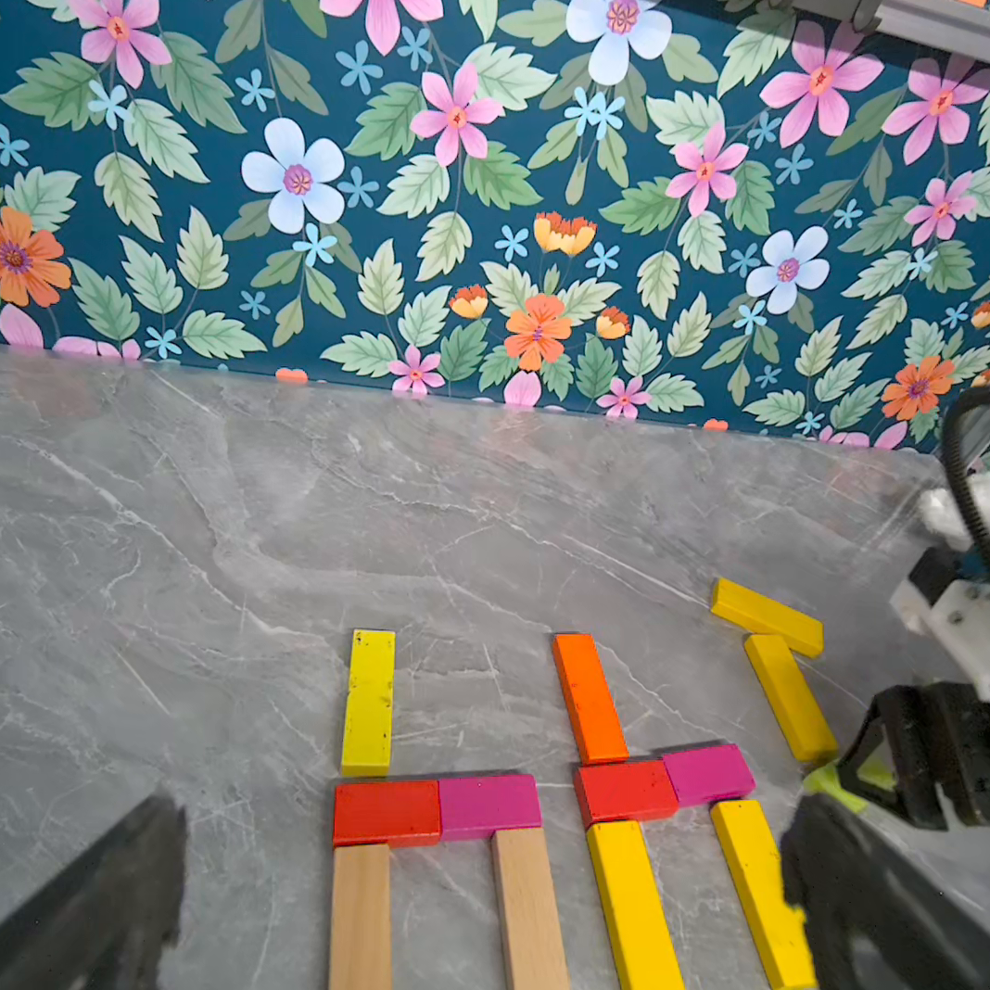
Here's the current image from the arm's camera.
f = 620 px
<question>From where this photo was taken, how far away is the yellow-green block @ (x=748, y=845)?</question>
<answer>38.4 cm</answer>
<question>Which way, and how far, should the hand shift sideways to be centered on the pink block @ (x=483, y=803)?</question>
<answer>left 1.0 cm</answer>
<question>Please report the distance between the fingertips and the red block @ (x=390, y=814).</question>
<answer>29.5 cm</answer>
